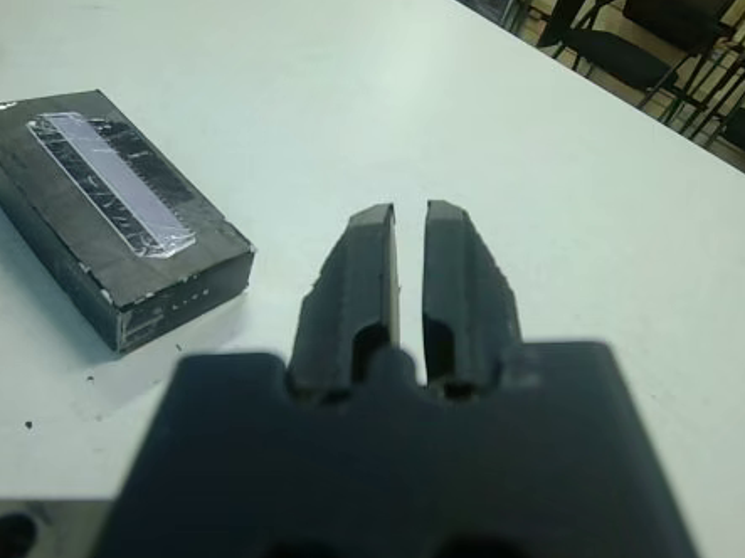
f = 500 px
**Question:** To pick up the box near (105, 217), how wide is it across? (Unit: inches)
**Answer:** About 2.5 in.

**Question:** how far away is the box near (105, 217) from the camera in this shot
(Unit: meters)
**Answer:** About 0.188 m.

